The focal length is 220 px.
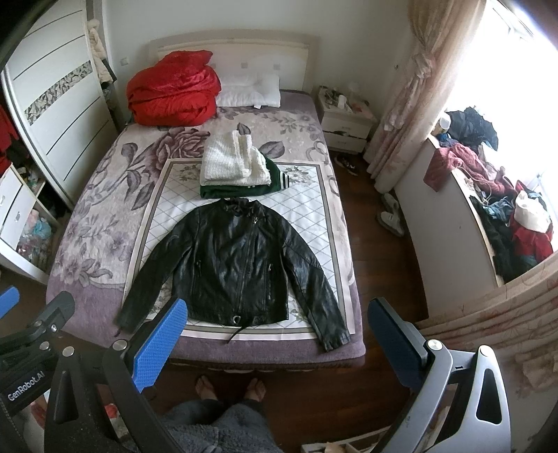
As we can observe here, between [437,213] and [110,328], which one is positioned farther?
[437,213]

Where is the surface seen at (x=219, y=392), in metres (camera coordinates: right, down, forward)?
(-0.316, 0.881, 0.869)

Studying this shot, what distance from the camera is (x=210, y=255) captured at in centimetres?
79.6

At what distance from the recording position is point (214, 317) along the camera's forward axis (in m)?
0.675

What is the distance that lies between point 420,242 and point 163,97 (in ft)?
6.645

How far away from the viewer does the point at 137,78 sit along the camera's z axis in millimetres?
1010

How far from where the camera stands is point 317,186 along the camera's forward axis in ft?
3.515

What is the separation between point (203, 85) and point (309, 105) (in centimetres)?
85.6

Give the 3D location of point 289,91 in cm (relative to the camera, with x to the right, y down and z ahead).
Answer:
(9.7, -121.3, 166.5)

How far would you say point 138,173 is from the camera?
1.017m

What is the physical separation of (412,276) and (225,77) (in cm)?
218.6

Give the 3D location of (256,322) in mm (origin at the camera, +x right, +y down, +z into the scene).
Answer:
(-77, 327, 686)

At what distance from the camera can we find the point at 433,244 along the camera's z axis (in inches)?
47.09

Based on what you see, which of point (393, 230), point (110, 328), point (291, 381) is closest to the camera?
point (110, 328)

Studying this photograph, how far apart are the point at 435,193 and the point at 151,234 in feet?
5.522

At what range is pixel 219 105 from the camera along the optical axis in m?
1.432

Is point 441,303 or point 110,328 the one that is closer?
point 110,328

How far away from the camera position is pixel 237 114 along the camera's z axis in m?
1.396

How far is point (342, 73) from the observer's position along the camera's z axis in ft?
5.191

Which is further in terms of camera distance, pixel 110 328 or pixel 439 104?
pixel 439 104

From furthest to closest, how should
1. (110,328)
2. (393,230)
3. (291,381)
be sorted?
(393,230), (291,381), (110,328)

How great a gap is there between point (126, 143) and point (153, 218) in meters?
0.788

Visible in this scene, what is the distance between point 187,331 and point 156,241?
15.90 inches
